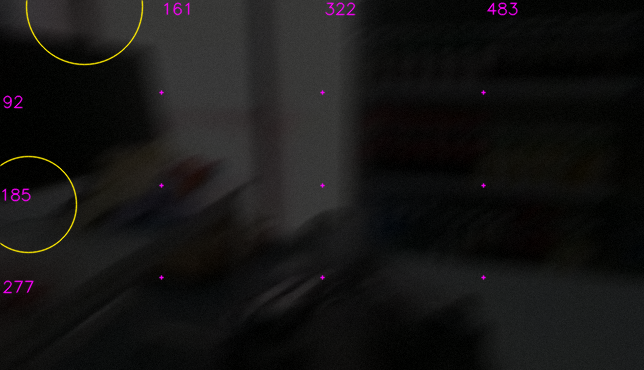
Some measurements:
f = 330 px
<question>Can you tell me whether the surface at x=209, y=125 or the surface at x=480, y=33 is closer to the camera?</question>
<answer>the surface at x=480, y=33</answer>
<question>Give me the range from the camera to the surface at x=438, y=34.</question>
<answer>1.20 m</answer>
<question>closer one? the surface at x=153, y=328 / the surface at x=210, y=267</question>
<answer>the surface at x=153, y=328</answer>
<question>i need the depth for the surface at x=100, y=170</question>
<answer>0.86 m</answer>
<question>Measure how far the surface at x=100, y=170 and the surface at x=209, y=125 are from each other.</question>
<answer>1.35 m</answer>
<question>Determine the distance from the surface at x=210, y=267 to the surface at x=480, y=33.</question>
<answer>1.69 m</answer>
